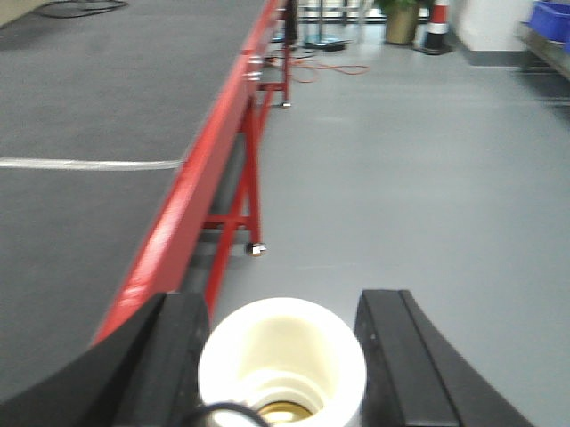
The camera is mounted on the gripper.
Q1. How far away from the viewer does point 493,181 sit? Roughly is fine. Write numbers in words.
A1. Two hundred three centimetres

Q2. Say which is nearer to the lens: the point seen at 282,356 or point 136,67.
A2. The point seen at 282,356

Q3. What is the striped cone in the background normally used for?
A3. Marking hazards or directing traffic

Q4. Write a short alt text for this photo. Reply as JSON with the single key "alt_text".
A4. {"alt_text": "A white cylindrical object between two black gripper fingers, with a red-framed dark table and a grey floor beyond."}

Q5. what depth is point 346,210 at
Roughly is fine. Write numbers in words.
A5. One hundred ninety centimetres

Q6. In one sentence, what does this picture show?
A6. A gripper's black fingers are on either side of a round white object, in an indoor space with a grey floor and a long dark surface edged by a red metal frame.

